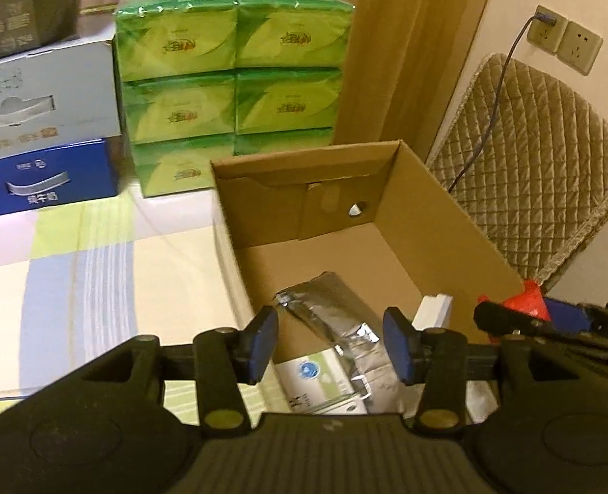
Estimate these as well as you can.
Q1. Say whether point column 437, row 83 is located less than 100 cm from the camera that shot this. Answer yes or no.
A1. yes

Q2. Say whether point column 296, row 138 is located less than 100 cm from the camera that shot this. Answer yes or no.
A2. yes

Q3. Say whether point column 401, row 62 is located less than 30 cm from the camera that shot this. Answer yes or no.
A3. no

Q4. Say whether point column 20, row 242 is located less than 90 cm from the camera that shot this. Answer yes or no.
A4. yes

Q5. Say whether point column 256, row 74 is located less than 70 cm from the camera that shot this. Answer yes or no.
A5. yes

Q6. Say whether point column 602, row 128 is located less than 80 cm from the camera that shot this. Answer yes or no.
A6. yes

